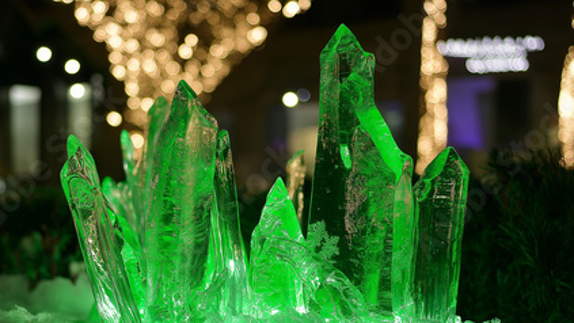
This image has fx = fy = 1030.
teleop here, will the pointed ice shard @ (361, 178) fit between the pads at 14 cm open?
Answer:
No
